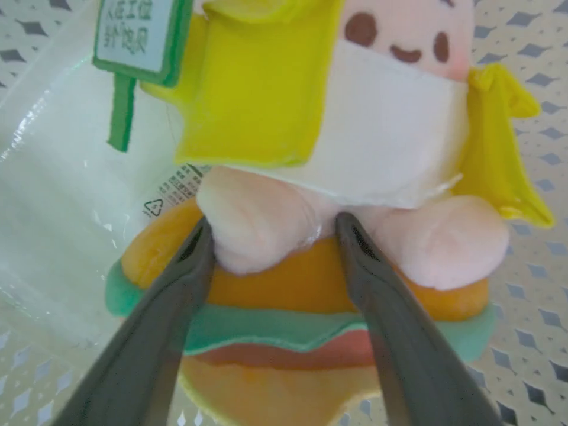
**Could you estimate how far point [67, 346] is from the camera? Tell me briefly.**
Approximately 0.16 m.

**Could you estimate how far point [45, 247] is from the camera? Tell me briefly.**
Approximately 0.15 m.

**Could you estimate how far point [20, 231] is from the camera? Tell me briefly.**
Approximately 0.15 m.

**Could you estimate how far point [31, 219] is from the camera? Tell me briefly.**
Approximately 0.15 m.

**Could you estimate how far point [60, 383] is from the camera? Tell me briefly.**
Approximately 0.15 m.

